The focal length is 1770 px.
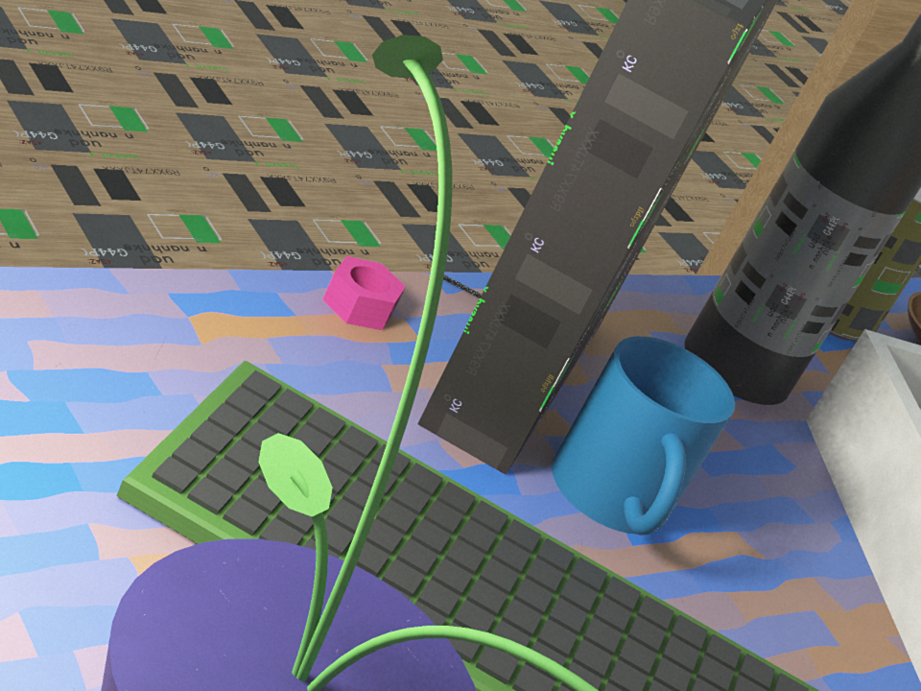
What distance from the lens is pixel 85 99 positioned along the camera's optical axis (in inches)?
115.31

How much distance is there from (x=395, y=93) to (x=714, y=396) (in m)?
2.53

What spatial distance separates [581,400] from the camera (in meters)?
1.04

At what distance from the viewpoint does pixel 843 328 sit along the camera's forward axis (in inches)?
48.38

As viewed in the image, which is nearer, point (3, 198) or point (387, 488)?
point (387, 488)

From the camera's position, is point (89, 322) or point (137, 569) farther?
point (89, 322)

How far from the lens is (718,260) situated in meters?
2.61

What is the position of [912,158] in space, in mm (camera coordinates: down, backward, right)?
(-108, -1023, 262)

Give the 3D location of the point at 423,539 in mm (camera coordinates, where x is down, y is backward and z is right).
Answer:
(93, -847, -18)

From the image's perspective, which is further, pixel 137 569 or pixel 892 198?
pixel 892 198

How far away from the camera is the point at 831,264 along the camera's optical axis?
41.70 inches

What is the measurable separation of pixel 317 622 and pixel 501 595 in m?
0.26

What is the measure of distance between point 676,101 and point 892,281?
43.4 cm

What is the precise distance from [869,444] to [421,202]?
6.904ft

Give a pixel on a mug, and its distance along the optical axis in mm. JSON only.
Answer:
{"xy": [640, 438], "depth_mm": 916}

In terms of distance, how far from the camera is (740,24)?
2.640 ft

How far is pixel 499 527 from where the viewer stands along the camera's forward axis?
879 millimetres

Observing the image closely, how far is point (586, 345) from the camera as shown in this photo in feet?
3.53

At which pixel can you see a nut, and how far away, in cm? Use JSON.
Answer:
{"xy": [364, 293], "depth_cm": 99.7}
